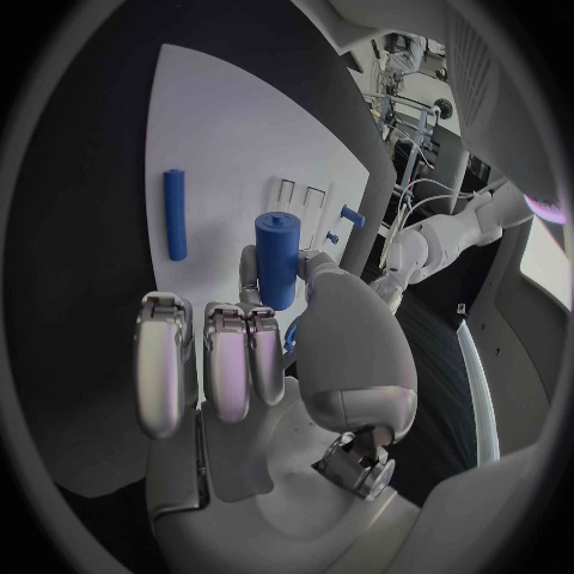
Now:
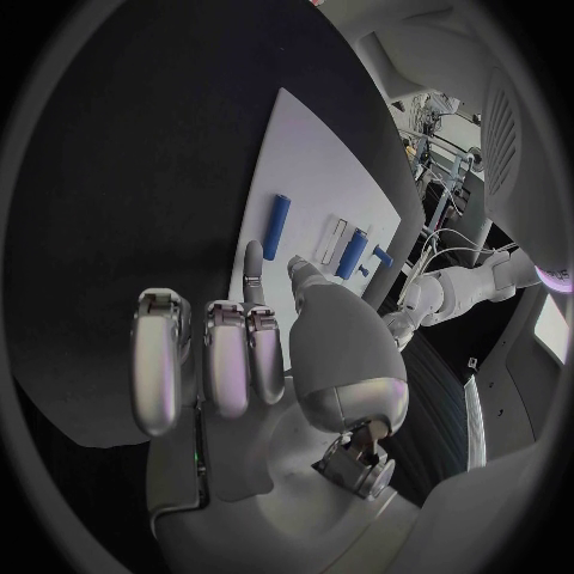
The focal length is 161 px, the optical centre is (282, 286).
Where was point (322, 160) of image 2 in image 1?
[242, 112]
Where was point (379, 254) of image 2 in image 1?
[349, 215]
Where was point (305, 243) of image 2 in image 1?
[243, 221]
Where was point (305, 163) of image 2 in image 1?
[217, 120]
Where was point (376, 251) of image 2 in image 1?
[344, 213]
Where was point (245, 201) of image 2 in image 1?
[143, 192]
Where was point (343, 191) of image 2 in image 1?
[284, 146]
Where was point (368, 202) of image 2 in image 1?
[323, 156]
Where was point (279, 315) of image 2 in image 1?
hidden
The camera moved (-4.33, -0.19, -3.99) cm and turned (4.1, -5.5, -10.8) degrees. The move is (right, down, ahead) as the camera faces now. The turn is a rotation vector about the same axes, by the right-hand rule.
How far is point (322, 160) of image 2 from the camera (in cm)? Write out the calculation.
In image 1: (242, 112)
Lens distortion: too large to triangulate
Depth by eye ≈ 14.8 cm
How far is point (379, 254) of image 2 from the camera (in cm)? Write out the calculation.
In image 1: (349, 215)
Lens distortion: too large to triangulate
Depth by eye ≈ 29.3 cm
